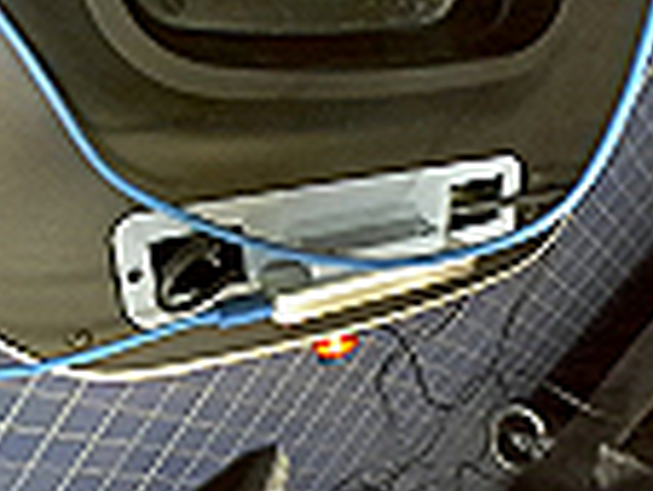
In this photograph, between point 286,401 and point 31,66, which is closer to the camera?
point 31,66

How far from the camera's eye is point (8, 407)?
1.879 feet

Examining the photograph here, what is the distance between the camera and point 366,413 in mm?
849

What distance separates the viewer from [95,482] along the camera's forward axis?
0.663m

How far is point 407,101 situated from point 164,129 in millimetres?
111

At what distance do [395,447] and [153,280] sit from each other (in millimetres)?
809

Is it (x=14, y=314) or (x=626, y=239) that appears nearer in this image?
(x=14, y=314)

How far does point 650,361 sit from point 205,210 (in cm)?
89.2

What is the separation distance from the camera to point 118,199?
0.209 m

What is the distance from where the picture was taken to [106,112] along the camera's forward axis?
0.193m

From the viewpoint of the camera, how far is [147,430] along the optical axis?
667 mm

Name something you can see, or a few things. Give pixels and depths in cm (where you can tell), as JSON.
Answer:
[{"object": "blue cable", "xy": [66, 124]}, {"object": "navy floor tiles", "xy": [49, 447], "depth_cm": 61.5}]

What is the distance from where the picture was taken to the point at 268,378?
725mm

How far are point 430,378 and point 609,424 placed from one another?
0.311m

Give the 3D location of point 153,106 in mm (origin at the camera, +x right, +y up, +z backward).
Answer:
(-64, 52, -198)

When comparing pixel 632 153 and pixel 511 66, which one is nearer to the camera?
pixel 511 66

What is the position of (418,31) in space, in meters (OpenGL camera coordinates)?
(0.049, 0.112, -0.274)

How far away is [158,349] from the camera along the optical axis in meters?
0.234
